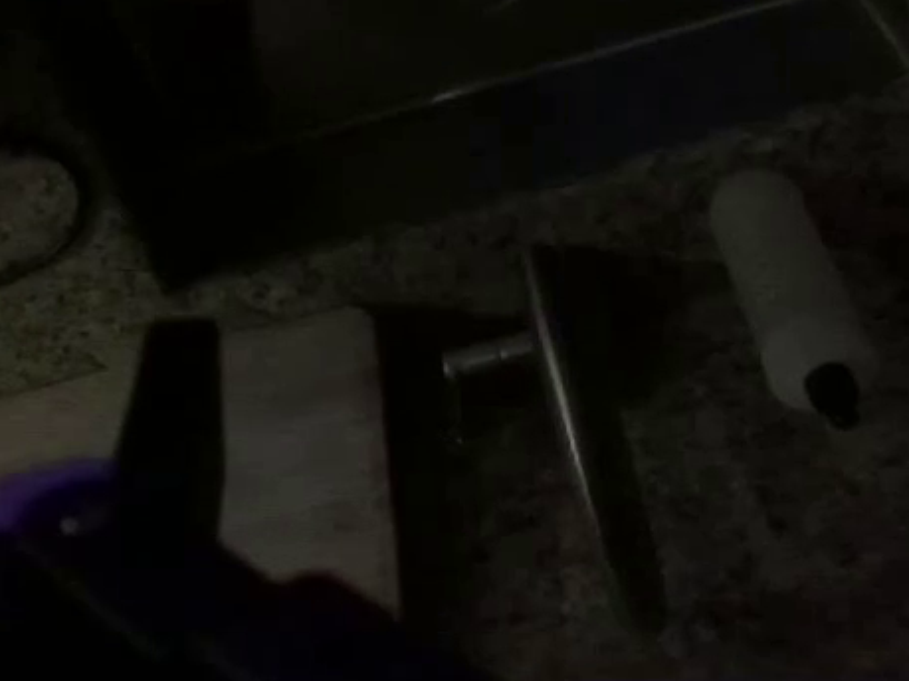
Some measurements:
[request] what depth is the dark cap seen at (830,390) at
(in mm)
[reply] 847 millimetres.
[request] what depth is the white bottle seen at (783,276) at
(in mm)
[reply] 909 millimetres.
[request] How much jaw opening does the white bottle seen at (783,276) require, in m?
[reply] 0.065 metres.
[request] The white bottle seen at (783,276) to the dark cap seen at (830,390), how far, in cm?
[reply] 9.1 centimetres.
